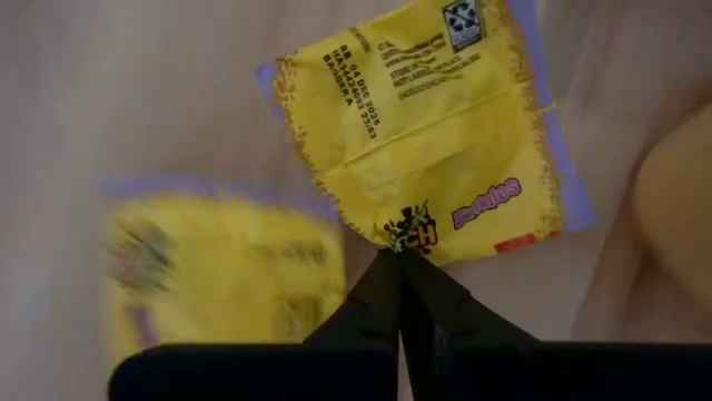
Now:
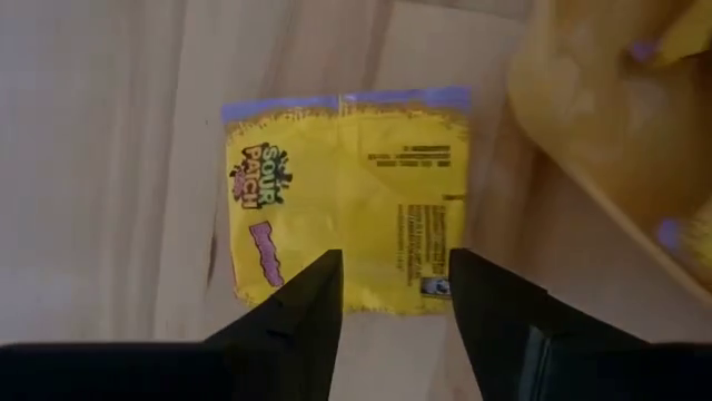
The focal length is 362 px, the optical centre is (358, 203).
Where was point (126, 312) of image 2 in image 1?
hidden
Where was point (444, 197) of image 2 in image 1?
moved
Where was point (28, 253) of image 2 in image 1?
[68, 276]
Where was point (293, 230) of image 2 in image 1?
hidden
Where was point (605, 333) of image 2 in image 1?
on the gripper
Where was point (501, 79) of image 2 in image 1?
[626, 175]
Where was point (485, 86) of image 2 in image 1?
[611, 178]
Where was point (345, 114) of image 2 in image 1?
moved
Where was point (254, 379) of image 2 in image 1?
on the gripper
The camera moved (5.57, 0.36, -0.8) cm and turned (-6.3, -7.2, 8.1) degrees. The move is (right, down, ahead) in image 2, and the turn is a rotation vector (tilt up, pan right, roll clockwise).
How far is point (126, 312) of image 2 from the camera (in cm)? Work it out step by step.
In image 1: hidden, so can't triangulate
Estimated depth ≈ 14.7 cm
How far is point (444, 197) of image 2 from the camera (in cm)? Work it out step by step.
In image 1: it moved, so can't triangulate
Estimated depth ≈ 11.1 cm
